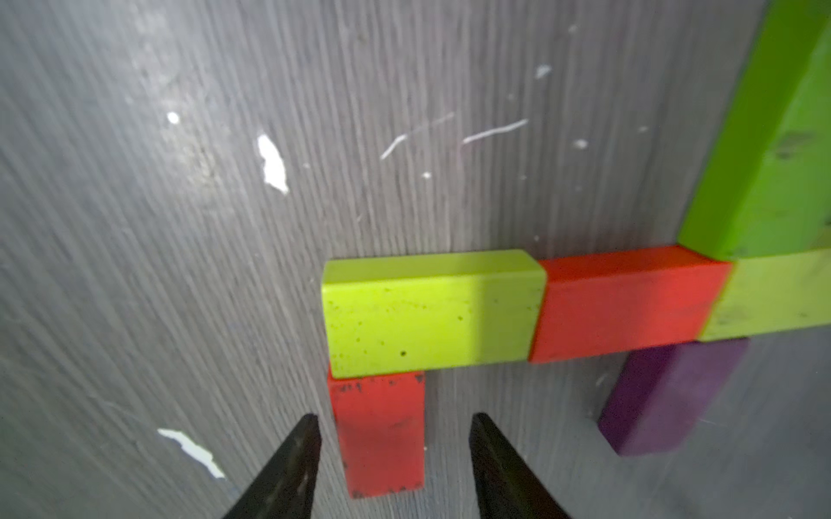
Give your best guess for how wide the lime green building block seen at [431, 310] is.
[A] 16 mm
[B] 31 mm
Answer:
B
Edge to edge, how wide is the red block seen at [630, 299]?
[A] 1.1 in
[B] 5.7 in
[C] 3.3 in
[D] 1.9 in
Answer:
A
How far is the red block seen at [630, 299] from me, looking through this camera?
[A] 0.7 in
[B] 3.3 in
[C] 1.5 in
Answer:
B
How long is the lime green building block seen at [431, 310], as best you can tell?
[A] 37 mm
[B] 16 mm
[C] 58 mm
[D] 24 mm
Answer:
C
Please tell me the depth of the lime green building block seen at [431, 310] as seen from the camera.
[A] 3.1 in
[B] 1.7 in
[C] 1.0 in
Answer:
A
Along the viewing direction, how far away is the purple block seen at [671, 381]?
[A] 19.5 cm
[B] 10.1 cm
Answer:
B
